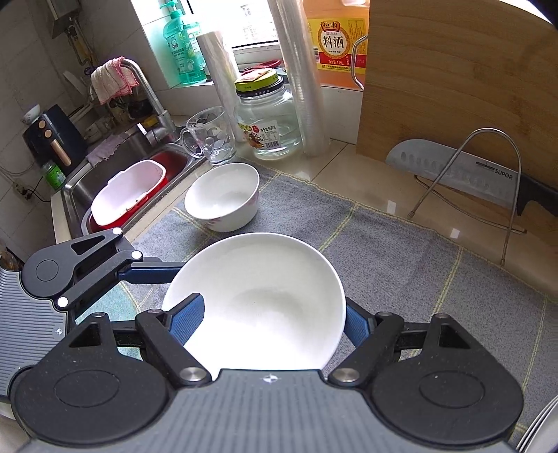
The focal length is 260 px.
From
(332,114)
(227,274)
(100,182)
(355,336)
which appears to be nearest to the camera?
(355,336)

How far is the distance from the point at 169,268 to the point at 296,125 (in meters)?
0.355

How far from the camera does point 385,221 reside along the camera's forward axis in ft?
0.997

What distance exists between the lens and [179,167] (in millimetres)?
545

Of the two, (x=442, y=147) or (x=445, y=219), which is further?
(x=445, y=219)

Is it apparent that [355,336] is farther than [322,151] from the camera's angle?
No

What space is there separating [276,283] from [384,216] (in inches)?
8.70

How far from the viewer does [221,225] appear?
0.331 m

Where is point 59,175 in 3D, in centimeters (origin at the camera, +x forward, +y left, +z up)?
(74.1, 80.6, 24.1)

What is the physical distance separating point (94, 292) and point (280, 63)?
1.851ft

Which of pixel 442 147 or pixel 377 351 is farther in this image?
pixel 442 147

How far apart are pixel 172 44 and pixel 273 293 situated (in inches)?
30.23

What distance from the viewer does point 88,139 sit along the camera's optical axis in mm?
911

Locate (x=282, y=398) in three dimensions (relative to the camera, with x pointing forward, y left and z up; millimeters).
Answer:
(49, -3, -35)

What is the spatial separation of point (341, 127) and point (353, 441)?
18.25 inches

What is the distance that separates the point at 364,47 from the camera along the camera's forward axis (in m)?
0.283

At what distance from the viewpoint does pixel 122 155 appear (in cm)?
85.5

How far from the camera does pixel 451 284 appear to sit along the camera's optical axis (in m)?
0.234

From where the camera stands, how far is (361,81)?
0.329 meters

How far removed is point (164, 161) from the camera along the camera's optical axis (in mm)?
592

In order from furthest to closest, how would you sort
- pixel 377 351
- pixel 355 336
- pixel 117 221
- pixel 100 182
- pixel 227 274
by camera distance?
pixel 100 182
pixel 117 221
pixel 227 274
pixel 355 336
pixel 377 351

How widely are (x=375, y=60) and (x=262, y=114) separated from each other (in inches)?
7.97

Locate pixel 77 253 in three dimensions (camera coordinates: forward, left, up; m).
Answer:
(0.145, 0.133, -0.011)
